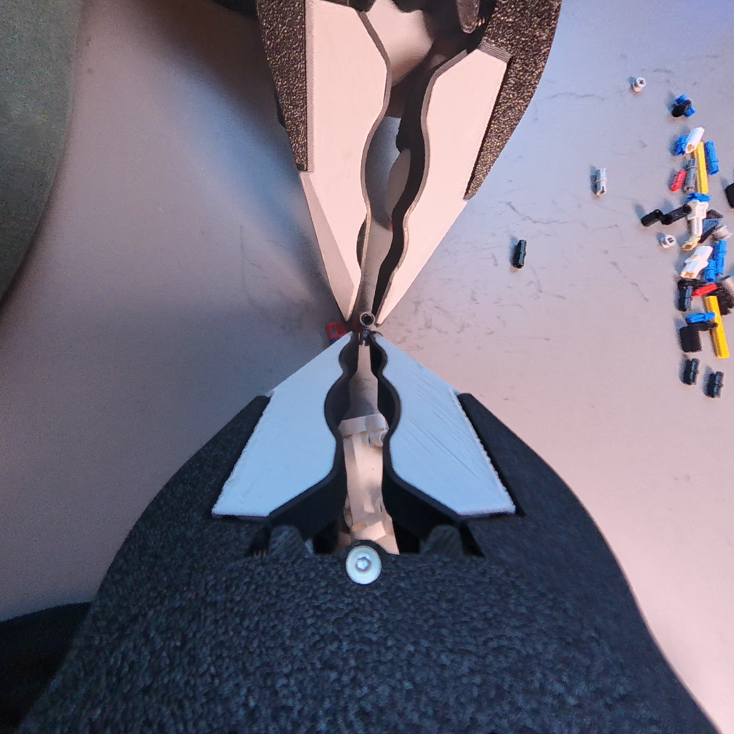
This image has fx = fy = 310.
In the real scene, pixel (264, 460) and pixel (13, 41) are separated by 8.7 inches, point to point.
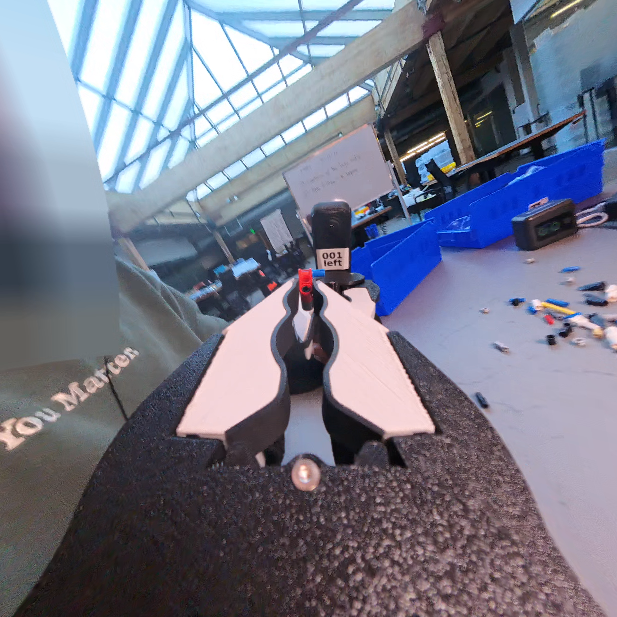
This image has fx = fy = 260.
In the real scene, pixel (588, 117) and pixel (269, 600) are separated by 257.7 inches, point to point.
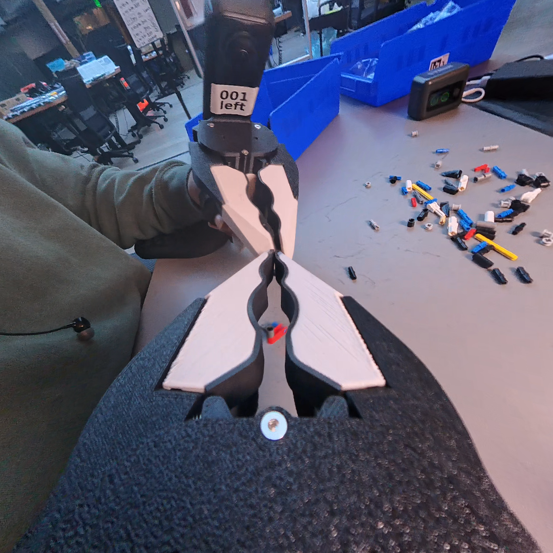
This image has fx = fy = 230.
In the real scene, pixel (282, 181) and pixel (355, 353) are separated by 6.5 inches, point to point.
